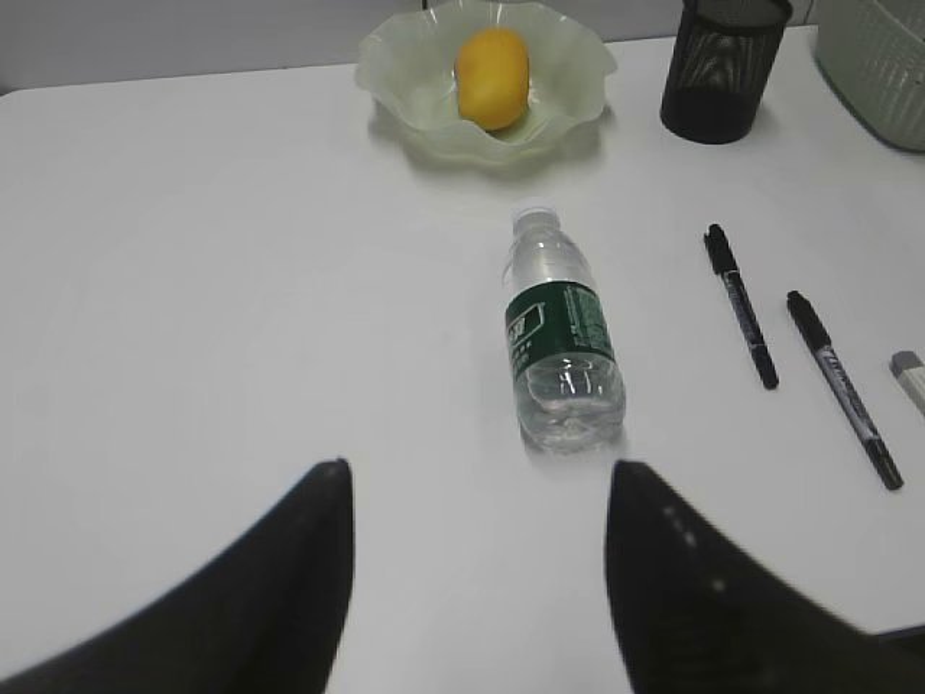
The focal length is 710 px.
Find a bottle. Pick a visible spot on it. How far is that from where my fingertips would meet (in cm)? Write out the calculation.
Where the fingertips would meet: at (478, 531), depth ~ 12.0 cm
Bottle: at (570, 391), depth ~ 37.5 cm
Forward = object depth - fingertip depth = 37.5 - 12.0 = 25.5 cm
Right of the fingertips ~ 5.4 cm
Down from the fingertips ~ 0.1 cm
Distance = sqrt(forward**2 + right**2 + down**2) = sqrt(25.5**2 + 5.4**2 + 0.1**2) = 26.1 cm
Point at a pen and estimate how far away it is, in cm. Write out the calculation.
Location: (807, 321)
Opposite edges: (791, 291), (897, 488)
Size in pixels = sqrt((897 - 791)**2 + (488 - 291)**2) = 224 px
Actual size ~ 14.2 cm
Distance from the camera = focal length * actual size / size in pixels = 710 * 14.2 / 224 = 45.0 cm
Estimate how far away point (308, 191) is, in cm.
55.9
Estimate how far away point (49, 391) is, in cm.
43.2
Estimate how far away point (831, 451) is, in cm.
40.6
